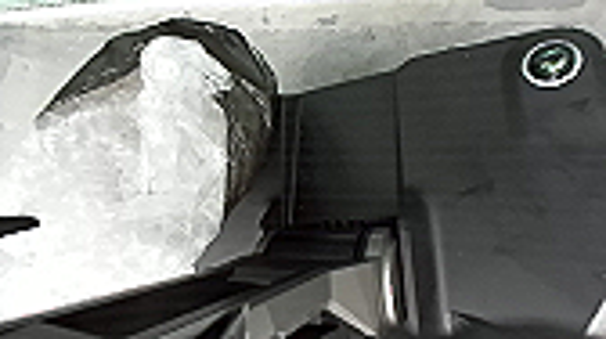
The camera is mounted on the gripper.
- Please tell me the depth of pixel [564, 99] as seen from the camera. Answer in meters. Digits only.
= 0.353
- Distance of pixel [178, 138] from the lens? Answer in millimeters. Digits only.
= 313
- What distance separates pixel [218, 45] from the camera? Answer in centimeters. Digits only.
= 42.8
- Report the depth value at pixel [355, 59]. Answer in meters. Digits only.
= 0.757
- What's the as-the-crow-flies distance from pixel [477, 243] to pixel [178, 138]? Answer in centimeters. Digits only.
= 34.8
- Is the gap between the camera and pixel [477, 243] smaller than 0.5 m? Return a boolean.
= True
